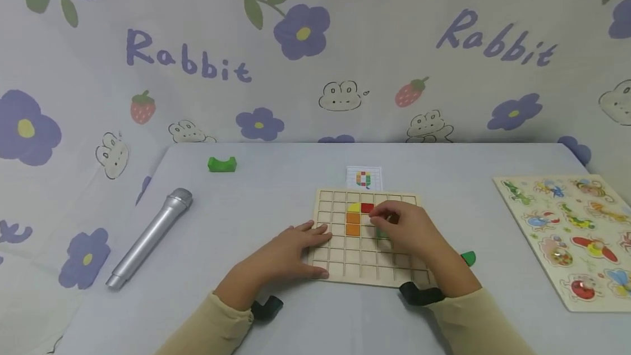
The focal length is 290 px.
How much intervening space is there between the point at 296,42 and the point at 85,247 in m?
0.568

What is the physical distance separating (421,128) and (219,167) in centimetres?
52.7

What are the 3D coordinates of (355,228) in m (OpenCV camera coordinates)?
(0.080, 0.112, 0.590)

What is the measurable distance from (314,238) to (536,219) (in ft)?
1.435

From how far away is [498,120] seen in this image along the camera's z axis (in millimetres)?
743

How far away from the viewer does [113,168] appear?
56.3cm

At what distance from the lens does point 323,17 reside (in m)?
0.515

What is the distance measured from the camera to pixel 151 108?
0.672m

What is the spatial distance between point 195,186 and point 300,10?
18.31 inches

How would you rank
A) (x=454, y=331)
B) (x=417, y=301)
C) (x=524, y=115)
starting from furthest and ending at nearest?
(x=524, y=115) > (x=417, y=301) > (x=454, y=331)

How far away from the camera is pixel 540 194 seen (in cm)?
63.3

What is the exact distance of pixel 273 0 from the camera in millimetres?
485

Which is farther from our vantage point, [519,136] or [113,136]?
[519,136]

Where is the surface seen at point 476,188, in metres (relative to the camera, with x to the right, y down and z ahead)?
(0.643, 0.049, 1.200)

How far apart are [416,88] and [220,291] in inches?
23.19

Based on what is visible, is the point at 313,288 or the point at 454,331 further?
the point at 313,288

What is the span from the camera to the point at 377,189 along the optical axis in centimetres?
66.3

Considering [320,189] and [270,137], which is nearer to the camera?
[320,189]

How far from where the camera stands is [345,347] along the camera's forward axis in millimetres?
464

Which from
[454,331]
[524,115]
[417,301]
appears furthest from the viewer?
[524,115]

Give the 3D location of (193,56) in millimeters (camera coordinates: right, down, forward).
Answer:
(-249, -273, 576)

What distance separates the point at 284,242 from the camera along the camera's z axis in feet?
1.590

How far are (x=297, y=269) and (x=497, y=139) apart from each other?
690mm
